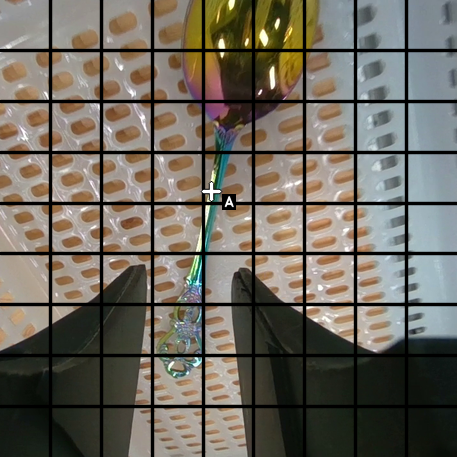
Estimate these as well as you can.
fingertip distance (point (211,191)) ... 4cm
